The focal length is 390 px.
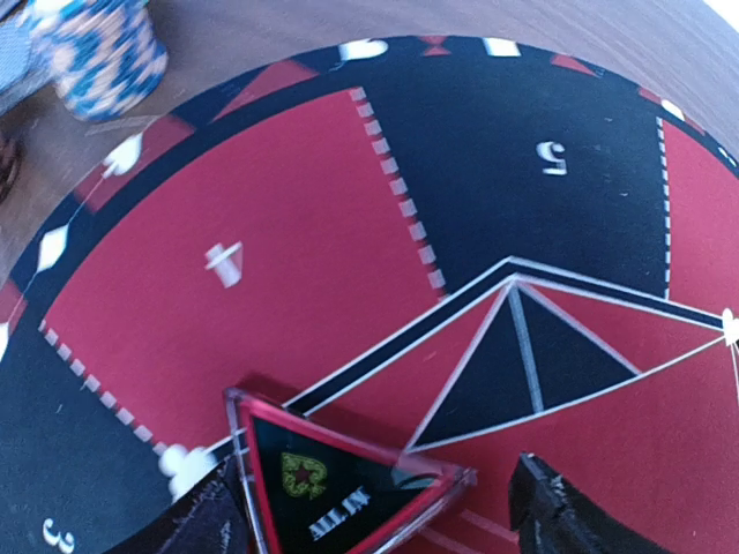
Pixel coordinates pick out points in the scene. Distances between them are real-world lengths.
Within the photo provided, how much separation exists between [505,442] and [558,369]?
0.027 meters

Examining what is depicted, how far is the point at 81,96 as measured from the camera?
103 millimetres

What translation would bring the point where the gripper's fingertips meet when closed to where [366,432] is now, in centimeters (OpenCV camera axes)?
(-0.4, -1.2, 0.8)

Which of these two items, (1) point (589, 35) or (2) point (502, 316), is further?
(1) point (589, 35)

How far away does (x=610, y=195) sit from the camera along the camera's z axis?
125 mm

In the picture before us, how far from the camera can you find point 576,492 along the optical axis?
0.068 meters

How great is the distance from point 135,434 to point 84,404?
0.81 inches

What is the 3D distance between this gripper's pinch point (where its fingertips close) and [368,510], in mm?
9

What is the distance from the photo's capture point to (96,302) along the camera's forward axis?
10.1cm

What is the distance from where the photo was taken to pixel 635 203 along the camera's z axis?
12.6cm

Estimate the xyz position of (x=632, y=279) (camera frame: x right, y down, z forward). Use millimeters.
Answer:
(90, 2, 118)

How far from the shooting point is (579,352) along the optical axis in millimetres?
110

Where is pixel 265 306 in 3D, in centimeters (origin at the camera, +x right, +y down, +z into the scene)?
(-3.1, 0.9, 10.6)

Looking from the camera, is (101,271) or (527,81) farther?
(527,81)

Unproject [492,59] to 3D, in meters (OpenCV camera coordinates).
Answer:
(0.047, -0.085, 0.135)

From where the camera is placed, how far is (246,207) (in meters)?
0.112

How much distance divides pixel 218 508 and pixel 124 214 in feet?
0.305

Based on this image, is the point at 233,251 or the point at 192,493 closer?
the point at 192,493

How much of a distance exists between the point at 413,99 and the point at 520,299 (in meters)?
0.076

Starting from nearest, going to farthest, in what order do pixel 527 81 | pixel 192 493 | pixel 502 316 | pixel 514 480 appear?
pixel 192 493, pixel 514 480, pixel 502 316, pixel 527 81

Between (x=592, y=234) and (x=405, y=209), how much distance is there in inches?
2.60

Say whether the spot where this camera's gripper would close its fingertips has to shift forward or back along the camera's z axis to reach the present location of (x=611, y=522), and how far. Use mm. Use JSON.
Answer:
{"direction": "back", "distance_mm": 37}

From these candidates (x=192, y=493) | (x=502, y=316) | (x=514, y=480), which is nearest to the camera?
(x=192, y=493)

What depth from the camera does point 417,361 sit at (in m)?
0.106

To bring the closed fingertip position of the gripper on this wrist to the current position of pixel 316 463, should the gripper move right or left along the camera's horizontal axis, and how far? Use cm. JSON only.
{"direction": "left", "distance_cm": 1.7}

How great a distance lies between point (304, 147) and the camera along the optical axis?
0.388ft

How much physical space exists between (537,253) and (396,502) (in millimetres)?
85
